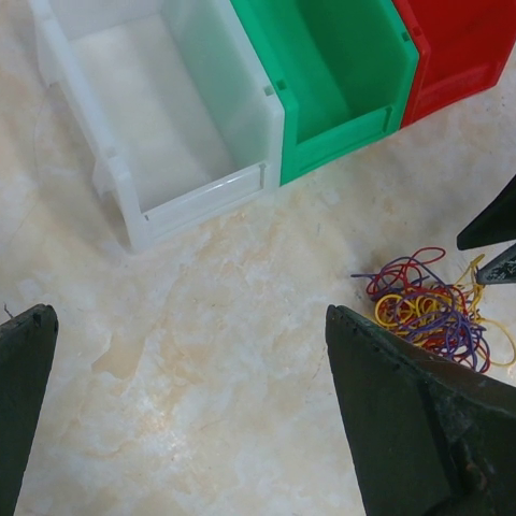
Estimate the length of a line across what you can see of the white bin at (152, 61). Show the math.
Actual size ≈ 12.2 cm
Opposite edges: (81, 128), (250, 47)
Size in the image = √((250 - 81)² + (128 - 47)²) = 187 px
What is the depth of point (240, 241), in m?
0.366
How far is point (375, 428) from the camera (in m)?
0.108
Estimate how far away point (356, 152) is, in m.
0.403
